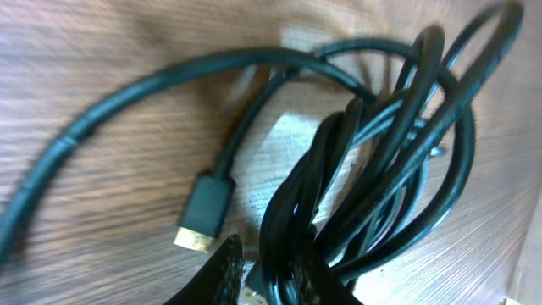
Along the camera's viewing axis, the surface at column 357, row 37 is 136 mm out.
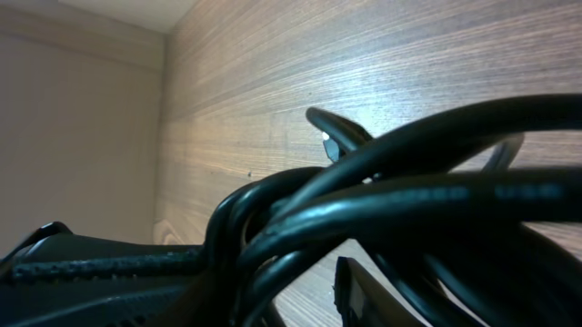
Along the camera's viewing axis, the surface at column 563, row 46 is 179 mm out.
